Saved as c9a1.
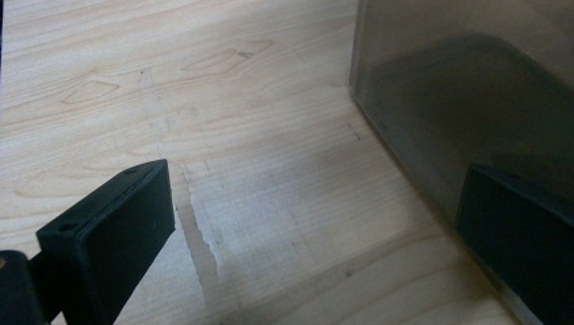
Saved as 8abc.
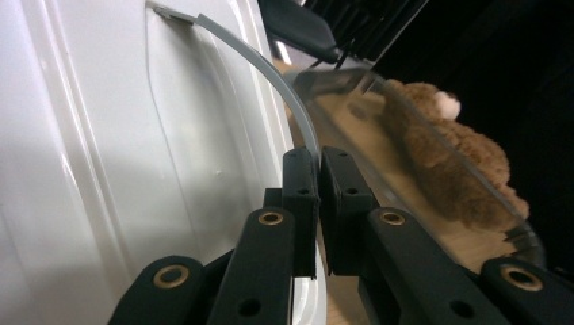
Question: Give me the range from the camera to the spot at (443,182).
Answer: The depth is 0.433 m.

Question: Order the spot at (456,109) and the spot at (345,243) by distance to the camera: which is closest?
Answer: The nearer one is the spot at (345,243).

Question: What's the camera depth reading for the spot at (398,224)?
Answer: Somewhere near 0.071 m.

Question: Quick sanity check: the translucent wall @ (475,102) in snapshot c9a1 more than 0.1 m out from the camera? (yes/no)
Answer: No.

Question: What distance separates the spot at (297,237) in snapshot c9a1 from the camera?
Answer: 0.131 m.

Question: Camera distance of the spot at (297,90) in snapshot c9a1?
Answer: About 0.174 m.

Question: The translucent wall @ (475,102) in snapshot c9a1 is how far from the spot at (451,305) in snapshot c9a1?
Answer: Somewhere around 0.083 m.

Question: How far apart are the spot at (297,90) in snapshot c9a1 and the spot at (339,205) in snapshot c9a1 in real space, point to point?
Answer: The distance is about 0.074 m.

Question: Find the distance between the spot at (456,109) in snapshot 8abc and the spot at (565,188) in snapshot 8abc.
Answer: Looks like 0.844 m.

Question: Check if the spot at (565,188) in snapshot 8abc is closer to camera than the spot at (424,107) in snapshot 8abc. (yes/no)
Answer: No.

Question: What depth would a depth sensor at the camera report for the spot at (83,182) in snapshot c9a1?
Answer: Roughly 0.145 m from the viewpoint.

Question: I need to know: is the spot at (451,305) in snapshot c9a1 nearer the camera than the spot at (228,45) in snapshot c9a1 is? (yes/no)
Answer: Yes.

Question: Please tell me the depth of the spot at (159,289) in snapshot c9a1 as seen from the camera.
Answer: 0.121 m from the camera.

